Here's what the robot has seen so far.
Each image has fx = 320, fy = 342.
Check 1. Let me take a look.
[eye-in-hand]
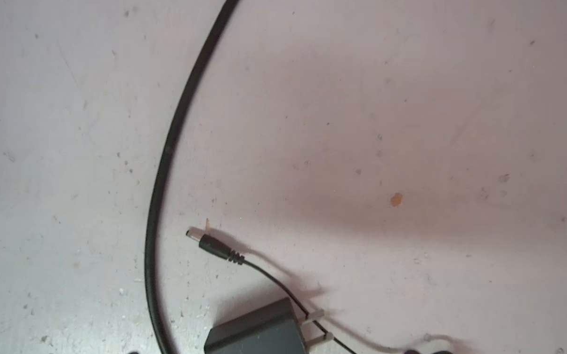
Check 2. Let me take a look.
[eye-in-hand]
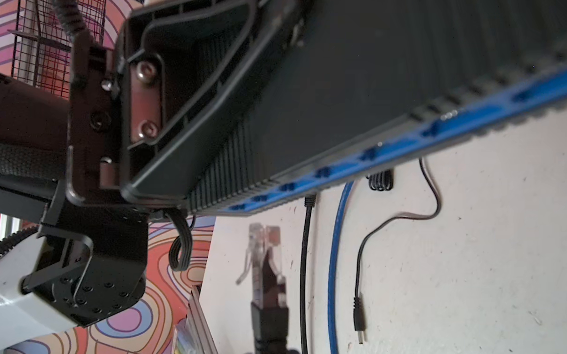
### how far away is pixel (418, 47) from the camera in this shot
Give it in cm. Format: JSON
{"estimate_cm": 5.2}

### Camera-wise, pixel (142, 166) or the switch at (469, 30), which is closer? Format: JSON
{"estimate": "switch at (469, 30)"}

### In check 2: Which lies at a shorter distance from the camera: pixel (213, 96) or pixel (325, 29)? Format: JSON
{"estimate": "pixel (325, 29)"}

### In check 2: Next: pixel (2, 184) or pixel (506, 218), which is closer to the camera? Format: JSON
{"estimate": "pixel (2, 184)"}

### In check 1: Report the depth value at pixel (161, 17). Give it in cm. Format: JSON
{"estimate_cm": 18.3}

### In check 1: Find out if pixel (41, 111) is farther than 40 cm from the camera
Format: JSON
{"estimate": false}

